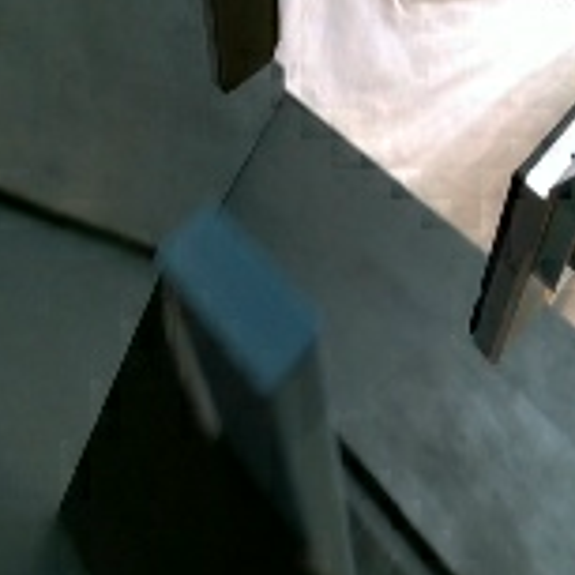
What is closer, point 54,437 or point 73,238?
point 54,437

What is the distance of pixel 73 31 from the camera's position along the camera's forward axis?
42.8 cm

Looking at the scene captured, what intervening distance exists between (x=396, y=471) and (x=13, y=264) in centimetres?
25.1

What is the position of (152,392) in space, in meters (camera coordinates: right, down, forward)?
(-0.043, 0.026, 0.193)

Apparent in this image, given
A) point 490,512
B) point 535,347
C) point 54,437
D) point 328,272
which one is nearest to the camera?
point 54,437

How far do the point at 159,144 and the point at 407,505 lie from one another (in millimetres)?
287

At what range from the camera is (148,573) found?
184mm

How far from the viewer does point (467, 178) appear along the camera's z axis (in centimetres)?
60.4

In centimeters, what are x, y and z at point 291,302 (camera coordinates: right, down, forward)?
(0.1, 0.2, 12.0)

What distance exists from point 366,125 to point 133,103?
1.087ft

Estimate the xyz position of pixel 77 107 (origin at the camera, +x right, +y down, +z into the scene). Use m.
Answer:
(-0.148, -0.095, 0.423)

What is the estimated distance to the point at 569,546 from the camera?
0.355 metres

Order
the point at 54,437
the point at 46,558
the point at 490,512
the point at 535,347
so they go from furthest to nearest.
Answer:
the point at 535,347, the point at 490,512, the point at 54,437, the point at 46,558

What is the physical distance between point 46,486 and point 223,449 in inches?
3.19

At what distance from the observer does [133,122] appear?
46.5cm

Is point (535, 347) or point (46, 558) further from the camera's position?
point (535, 347)

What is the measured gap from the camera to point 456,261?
496 mm

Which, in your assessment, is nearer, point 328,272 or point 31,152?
point 31,152

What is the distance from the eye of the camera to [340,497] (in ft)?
0.517

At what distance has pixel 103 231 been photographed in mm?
433

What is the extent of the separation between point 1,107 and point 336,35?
0.492 m

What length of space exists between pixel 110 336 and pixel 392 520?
196 mm

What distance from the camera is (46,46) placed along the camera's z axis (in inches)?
16.04
